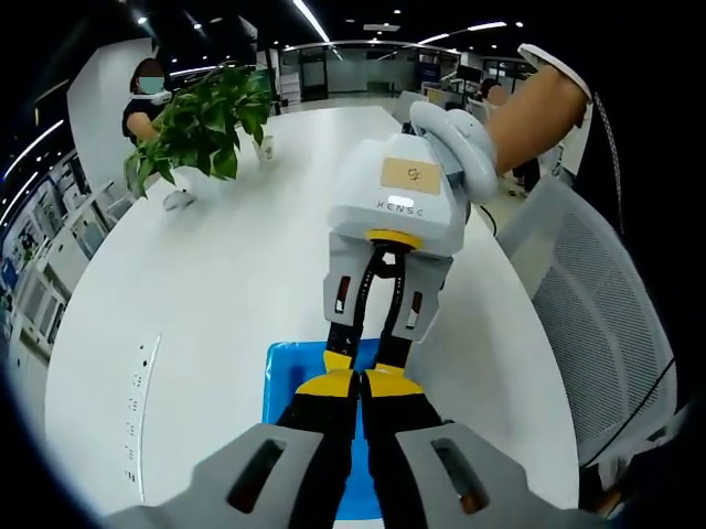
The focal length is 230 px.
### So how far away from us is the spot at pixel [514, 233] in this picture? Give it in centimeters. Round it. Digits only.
35

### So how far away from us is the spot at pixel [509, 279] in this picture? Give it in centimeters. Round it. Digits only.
31

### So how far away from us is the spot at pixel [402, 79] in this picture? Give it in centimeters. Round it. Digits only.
473

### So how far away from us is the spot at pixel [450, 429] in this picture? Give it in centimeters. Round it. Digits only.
5

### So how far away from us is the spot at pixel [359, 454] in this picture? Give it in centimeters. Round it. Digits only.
17

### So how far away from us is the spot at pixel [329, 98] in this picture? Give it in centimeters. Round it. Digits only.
531

